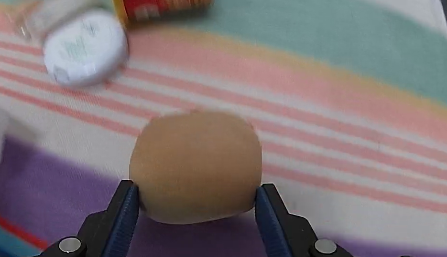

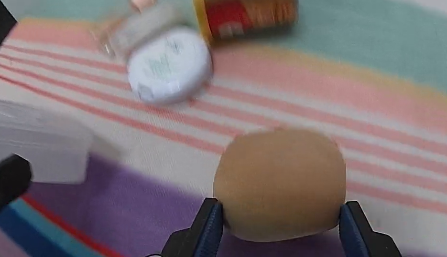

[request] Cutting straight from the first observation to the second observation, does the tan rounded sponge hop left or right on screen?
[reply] right
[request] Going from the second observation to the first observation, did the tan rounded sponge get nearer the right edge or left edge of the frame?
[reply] left edge
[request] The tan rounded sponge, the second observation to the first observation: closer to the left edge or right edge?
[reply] left edge
